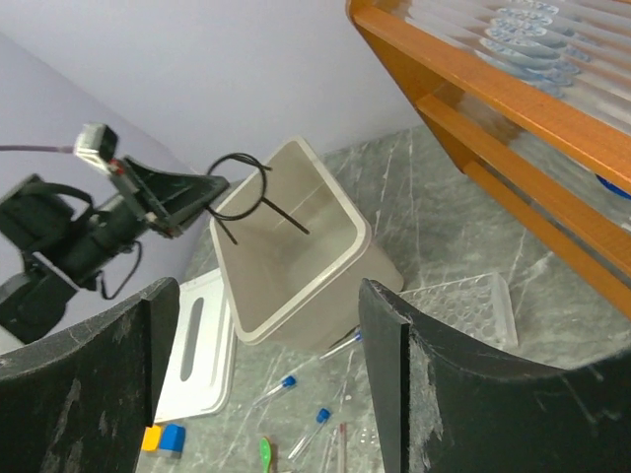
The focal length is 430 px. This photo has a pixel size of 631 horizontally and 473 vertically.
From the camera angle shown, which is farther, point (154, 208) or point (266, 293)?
point (266, 293)

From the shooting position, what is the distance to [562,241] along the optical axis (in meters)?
0.473

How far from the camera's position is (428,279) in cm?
57.7

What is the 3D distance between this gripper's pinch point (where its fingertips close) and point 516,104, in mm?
188

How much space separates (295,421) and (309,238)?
30.2 centimetres

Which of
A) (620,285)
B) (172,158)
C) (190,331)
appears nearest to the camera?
(620,285)

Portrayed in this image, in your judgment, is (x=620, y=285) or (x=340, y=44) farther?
(x=340, y=44)

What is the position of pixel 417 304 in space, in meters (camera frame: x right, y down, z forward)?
(0.131, 0.087, 0.566)

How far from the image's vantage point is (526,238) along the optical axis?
52.2 cm

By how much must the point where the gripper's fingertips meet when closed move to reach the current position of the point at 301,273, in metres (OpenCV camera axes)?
(-0.009, 0.045, 0.581)

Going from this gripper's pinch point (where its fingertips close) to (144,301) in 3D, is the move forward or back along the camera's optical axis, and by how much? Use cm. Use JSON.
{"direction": "back", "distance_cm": 3.2}

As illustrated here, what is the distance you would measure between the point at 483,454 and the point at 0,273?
86.6 centimetres

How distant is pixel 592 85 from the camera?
248 millimetres

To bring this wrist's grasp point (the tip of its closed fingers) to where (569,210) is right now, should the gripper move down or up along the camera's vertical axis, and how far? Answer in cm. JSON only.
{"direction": "up", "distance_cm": 3.8}

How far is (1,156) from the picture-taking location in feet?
2.400

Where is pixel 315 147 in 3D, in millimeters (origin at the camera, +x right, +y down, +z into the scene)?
(-1, -177, 852)

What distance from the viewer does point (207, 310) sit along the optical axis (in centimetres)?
82.5

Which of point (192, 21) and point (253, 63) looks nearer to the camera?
point (192, 21)

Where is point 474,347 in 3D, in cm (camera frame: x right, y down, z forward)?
(3.1, 2.2, 8.7)

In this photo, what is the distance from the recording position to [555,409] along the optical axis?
50mm

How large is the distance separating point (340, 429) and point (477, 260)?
27.4 centimetres

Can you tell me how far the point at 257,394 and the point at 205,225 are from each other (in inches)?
19.27

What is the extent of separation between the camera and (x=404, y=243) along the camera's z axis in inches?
24.73

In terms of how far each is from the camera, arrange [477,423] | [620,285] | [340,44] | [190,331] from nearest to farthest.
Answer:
[477,423], [620,285], [340,44], [190,331]

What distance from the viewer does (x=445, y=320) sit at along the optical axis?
0.531 m

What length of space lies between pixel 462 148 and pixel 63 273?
0.504 metres

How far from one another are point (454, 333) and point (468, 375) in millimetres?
33
